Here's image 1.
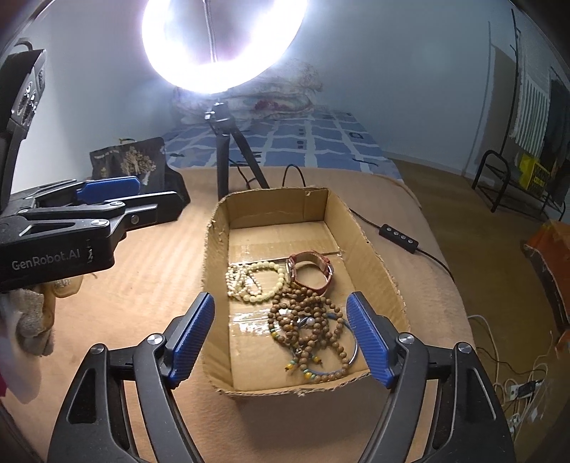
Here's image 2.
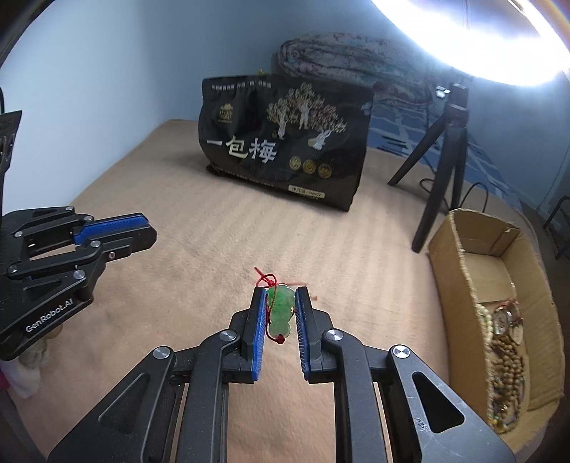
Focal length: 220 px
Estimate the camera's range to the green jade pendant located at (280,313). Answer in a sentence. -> Its depth is about 0.118 m.
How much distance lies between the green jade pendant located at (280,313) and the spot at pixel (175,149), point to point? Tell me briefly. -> Close to 0.418 m.
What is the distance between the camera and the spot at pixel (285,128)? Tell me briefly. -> Looks like 0.240 m.
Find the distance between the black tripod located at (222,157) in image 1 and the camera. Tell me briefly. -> Close to 0.305 m.
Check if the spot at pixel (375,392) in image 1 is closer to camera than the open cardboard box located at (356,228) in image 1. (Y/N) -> Y.
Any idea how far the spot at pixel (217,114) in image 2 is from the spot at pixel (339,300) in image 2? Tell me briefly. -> 0.280 m or so.
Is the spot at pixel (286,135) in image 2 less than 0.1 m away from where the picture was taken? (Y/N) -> N.
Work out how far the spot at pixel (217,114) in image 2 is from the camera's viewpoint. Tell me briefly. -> About 0.264 m from the camera.
